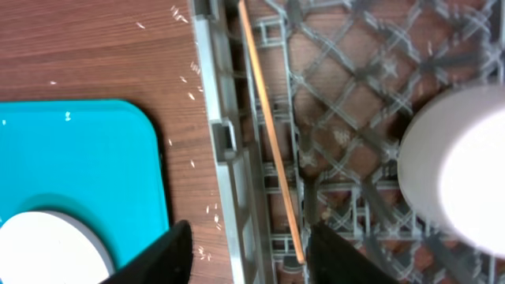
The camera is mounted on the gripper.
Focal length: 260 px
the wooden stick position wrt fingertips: Left by 6 mm, then up by 75 mm, then forward by 180 mm.
